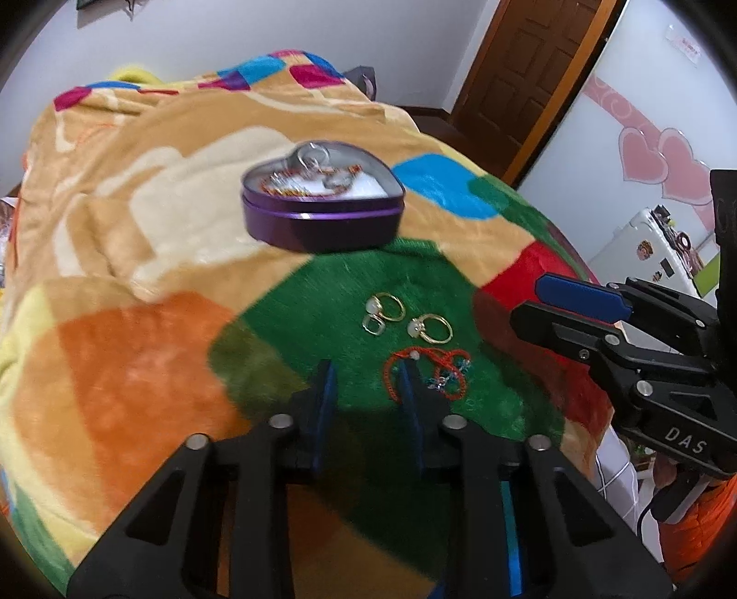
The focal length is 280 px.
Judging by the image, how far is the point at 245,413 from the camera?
0.095 m

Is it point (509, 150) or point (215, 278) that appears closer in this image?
point (215, 278)

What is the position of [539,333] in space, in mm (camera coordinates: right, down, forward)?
(74, 16, 107)

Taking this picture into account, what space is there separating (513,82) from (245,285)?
6.523 feet

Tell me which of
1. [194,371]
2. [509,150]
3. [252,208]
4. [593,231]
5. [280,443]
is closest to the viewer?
[280,443]

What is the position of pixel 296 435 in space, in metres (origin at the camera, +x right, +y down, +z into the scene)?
(-0.021, 0.041, 0.075)

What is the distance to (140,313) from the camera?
0.365 ft

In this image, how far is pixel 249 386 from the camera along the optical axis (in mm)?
105

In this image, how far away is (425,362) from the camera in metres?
0.135

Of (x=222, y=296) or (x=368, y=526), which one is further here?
(x=222, y=296)

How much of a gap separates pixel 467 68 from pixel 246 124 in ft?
6.770

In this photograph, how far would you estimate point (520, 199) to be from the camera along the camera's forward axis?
11.35 inches

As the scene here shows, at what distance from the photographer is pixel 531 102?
3.954 feet

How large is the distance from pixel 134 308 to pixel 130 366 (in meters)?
0.039

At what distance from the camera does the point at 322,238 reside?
0.513 feet

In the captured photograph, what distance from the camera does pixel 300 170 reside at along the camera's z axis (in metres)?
0.180

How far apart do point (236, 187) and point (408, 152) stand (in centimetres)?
17.0

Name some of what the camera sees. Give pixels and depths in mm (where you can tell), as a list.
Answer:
- purple heart-shaped tin (322, 226): 150 mm
- red string bracelet (441, 373)
- wooden door (529, 69)
- white fridge (653, 249)
- small silver ring (373, 325)
